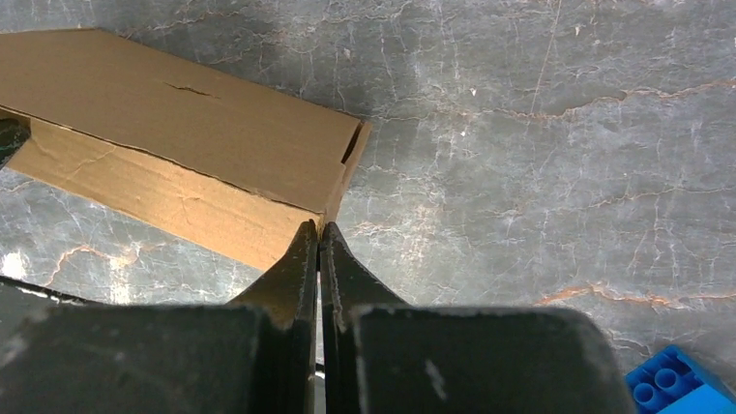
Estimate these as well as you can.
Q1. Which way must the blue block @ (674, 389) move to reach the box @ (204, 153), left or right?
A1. left

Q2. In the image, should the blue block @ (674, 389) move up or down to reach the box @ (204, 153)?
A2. up

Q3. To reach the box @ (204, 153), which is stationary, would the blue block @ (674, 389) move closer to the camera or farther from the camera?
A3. closer

